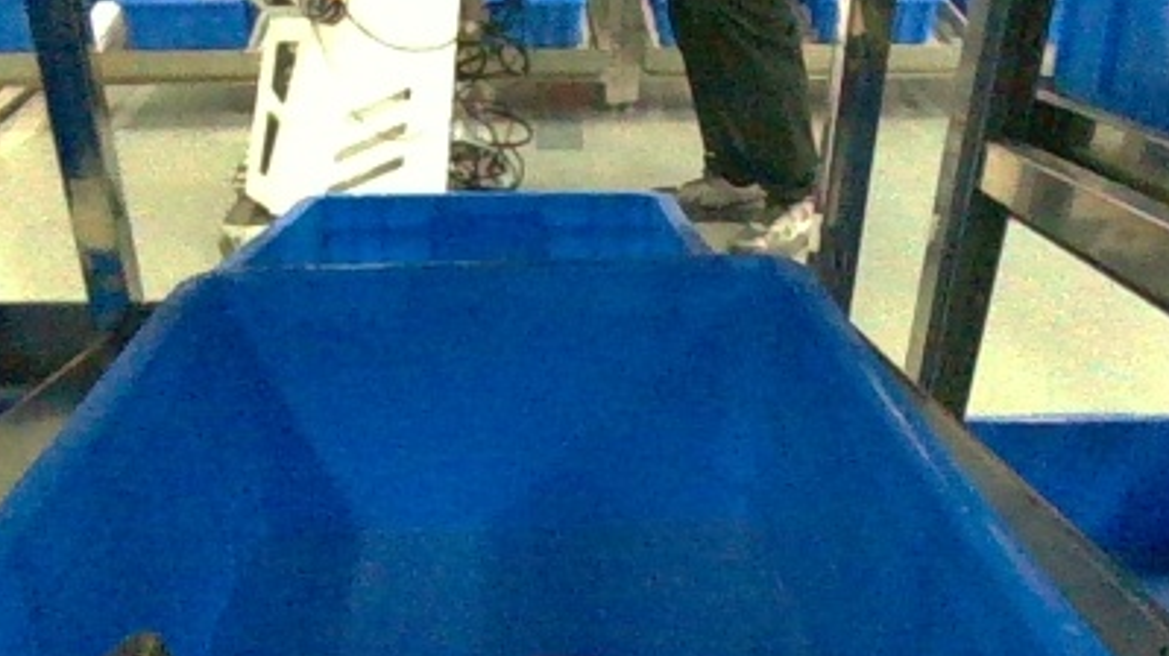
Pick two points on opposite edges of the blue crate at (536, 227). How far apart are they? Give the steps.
Actual span ~ 32.5 cm
Edges: (267, 233), (686, 225)
Apparent span = sqrt((686 - 267)**2 + (233 - 225)**2) = 419 px
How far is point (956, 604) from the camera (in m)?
0.375
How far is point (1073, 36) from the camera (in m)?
0.978
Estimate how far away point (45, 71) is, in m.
0.976
